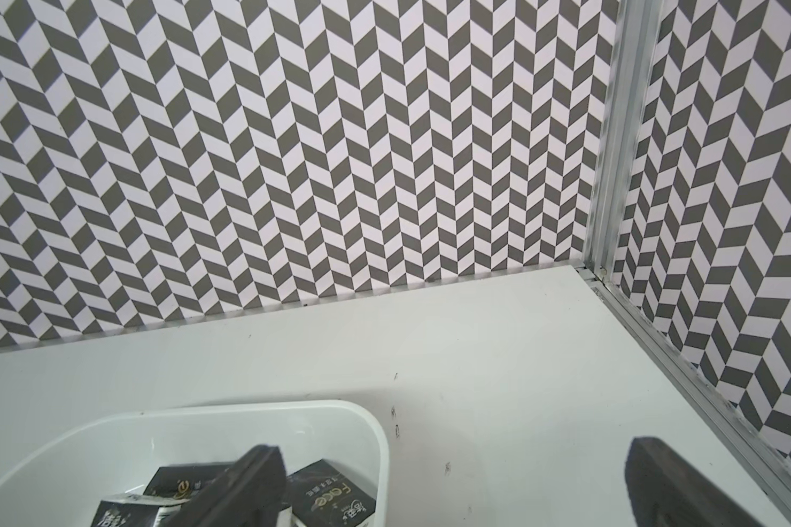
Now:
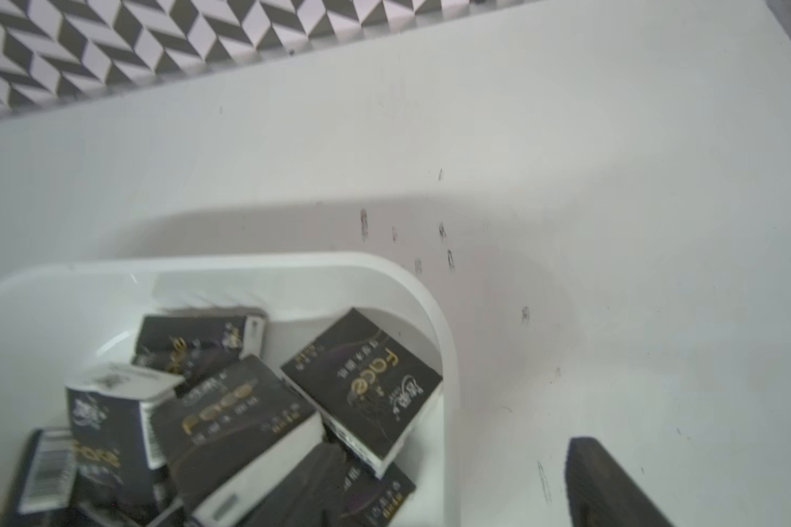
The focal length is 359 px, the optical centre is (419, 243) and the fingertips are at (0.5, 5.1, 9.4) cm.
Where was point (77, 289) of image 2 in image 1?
[124, 441]
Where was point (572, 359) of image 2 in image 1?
[480, 500]
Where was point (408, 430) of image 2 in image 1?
out of view
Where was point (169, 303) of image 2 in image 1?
[179, 460]
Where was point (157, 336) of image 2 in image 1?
[166, 482]
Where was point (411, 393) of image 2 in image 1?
[357, 509]
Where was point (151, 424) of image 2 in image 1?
out of view
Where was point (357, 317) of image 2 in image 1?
[324, 464]
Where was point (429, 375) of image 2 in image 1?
[371, 501]
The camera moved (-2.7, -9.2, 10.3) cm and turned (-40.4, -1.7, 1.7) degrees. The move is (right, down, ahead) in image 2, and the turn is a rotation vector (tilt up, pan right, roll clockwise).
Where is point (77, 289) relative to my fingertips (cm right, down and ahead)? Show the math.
Same point in image 1: (124, 441)
Lens distortion: small, but non-square pixels can throw off triangulation
Depth by eye ≈ 20.1 cm
Right of the camera ≈ -19.3 cm
Down from the camera ≈ 2.4 cm
From the fingertips = (right, down, depth) - fingertips = (-19.3, 2.4, 20.1) - (0.5, 5.1, 9.4) = (-19.8, -2.7, 10.7) cm
Between the fingers? no
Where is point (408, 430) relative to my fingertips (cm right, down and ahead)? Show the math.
Same point in image 1: out of view, so can't triangulate
Depth by eye ≈ 16.5 cm
Right of the camera ≈ -0.5 cm
Down from the camera ≈ 8.0 cm
From the fingertips = (right, down, depth) - fingertips = (-0.5, 8.0, 16.5) - (0.5, 5.1, 9.4) = (-1.0, 2.9, 7.1) cm
Between the fingers? no
